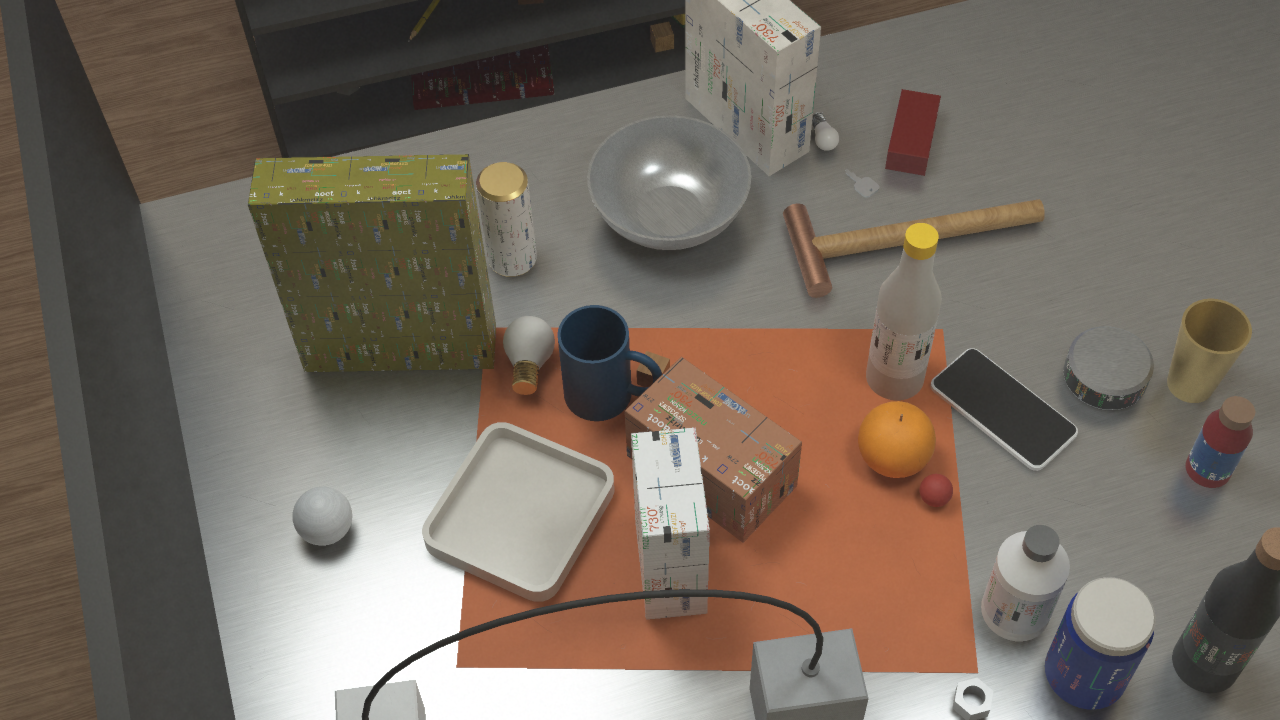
> Note to self: check how much farther the bulb at x=824, y=132 is from the camera than the ball at x=936, y=490. (Unit: feet) Roughly is fine.
Roughly 1 ft
> How far back from the lens is the hammer at x=890, y=235? (Unit: feet) Roughly is fine.
Roughly 6 ft
> Which has the larger depth value, point x=344, y=190 or point x=694, y=170?
Point x=694, y=170
> distance from camera to the box at x=670, y=519? (Unit: feet) Roughly is fine.
Roughly 5 ft
> Depth to point x=291, y=308, please. (Unit: feet) Roughly is fine.
Roughly 5 ft
> Determine the distance from the ball at x=936, y=490 to the hammer at x=890, y=235. (Unit: feet) Roughly is fine.
Roughly 1 ft
> Distance of point x=1107, y=646 from camera < 10 ft?
Yep
